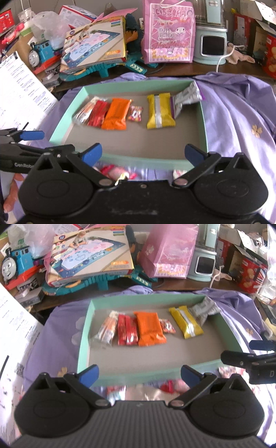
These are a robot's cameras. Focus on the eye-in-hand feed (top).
Input: depth check: point x=58, y=25 vs the shallow mint-green cardboard box near x=68, y=114, which is farther
Output: point x=58, y=25
Input: camera to point x=73, y=97 distance pls
In centimetres, please.
Output: 49.0 cm
Input: Which lies at a shorter distance from the camera: point x=231, y=34 or point x=132, y=11?
Output: point x=132, y=11
